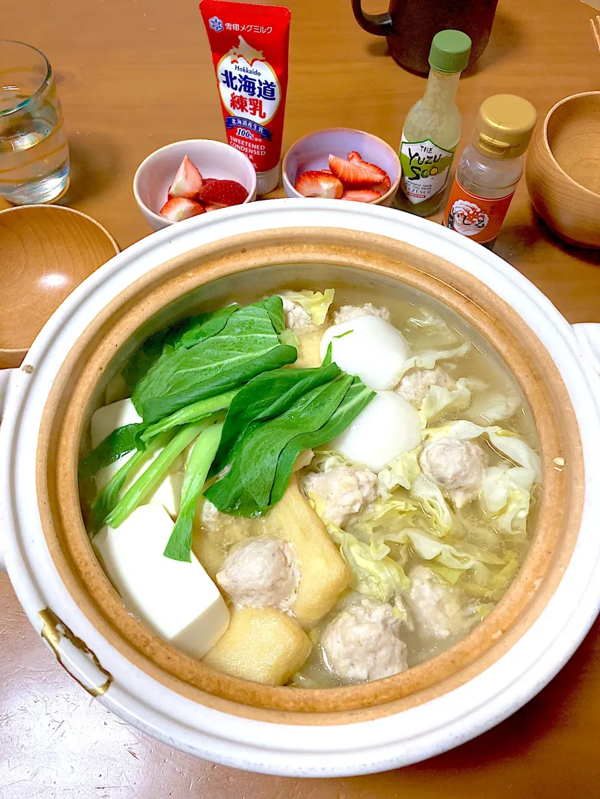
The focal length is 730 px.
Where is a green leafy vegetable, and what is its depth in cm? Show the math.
Location: (215, 362)
Opposite edges: (135, 407), (282, 324)
Size in the image = √((282 − 135)² + (407 − 324)²) = 169 px
Physical size ≈ 9.2 cm
Depth = focal length × physical size ÷ size in the image = 730 × 9.2 ÷ 169 = 39.7 cm
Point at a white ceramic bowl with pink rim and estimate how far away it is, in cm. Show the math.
Location: (204, 161)
Opposite edges: (134, 188), (245, 156)
Size in the image = √((245 − 134)² + (188 − 156)²) = 116 px
Physical size ≈ 8.2 cm
Depth = focal length × physical size ÷ size in the image = 730 × 8.2 ÷ 116 = 51.6 cm
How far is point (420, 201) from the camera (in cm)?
51.0
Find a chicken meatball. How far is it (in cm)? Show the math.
Location: (365, 642)
Opposite edges: (323, 653), (397, 633)
Size in the image = √((397 − 323)² + (653 − 633)²) = 77 px
Physical size ≈ 3.7 cm
Depth = focal length × physical size ÷ size in the image = 730 × 3.7 ÷ 77 = 35.1 cm
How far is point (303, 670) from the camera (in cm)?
36.0
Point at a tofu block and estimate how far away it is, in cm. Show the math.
Location: (162, 582)
Opposite edges: (117, 527), (212, 645)
Size in the image = √((212 − 117)² + (645 − 527)²) = 151 px
Physical size ≈ 7.4 cm
Depth = focal length × physical size ÷ size in the image = 730 × 7.4 ÷ 151 = 35.8 cm
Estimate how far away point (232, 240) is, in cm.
40.1
